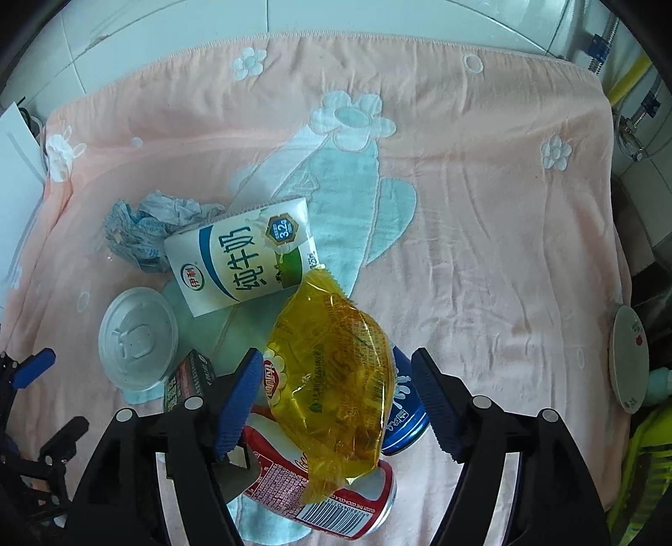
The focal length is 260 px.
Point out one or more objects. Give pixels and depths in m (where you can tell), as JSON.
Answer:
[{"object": "yellow-green bag", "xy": [647, 466]}, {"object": "white round plate", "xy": [628, 357]}, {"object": "blue can", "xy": [405, 403], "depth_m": 0.131}, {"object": "yellow wrapper", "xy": [336, 361], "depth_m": 0.110}, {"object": "milk carton", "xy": [248, 261], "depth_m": 0.174}, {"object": "red can", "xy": [283, 481], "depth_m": 0.108}]

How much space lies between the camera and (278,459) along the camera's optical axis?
0.114 metres

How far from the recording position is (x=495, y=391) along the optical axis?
0.192 metres

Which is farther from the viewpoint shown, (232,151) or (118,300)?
(232,151)

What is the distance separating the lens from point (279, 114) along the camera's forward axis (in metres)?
0.243

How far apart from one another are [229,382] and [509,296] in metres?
0.269

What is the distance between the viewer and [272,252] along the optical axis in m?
0.177

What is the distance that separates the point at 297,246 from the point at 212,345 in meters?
0.109

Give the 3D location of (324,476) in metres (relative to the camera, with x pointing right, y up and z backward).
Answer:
(-0.005, -0.085, -0.093)

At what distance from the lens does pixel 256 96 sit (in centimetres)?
21.5

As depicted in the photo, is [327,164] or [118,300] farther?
[327,164]

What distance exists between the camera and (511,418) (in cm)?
6.3

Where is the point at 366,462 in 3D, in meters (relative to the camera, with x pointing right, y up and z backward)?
(0.014, -0.080, -0.097)

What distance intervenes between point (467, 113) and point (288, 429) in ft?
1.035

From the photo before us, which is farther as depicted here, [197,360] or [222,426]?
[197,360]

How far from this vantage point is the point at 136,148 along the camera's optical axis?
0.862 feet

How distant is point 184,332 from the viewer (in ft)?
0.641

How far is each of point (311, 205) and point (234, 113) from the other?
149 millimetres
